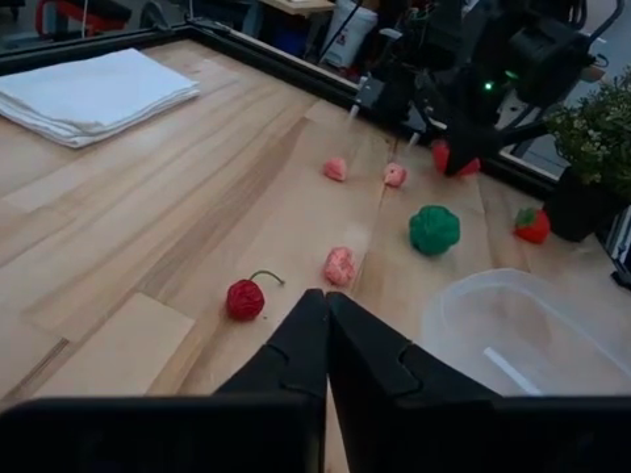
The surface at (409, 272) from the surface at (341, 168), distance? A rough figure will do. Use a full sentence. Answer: In the real scene, the surface at (409, 272) and the surface at (341, 168) are separated by 16 cm, point to point.
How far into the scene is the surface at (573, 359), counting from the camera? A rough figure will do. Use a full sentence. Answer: Along the camera's viewing axis, the surface at (573, 359) is 39 cm out.
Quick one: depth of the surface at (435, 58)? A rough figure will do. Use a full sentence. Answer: From where the picture was taken, the surface at (435, 58) is about 64 cm away.
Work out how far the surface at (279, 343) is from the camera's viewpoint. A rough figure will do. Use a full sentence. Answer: Seen from the camera, the surface at (279, 343) lies at a depth of 7 cm.
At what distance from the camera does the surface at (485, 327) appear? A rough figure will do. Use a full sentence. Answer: The surface at (485, 327) has a depth from the camera of 38 cm.
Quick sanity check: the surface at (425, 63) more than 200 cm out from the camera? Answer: nope
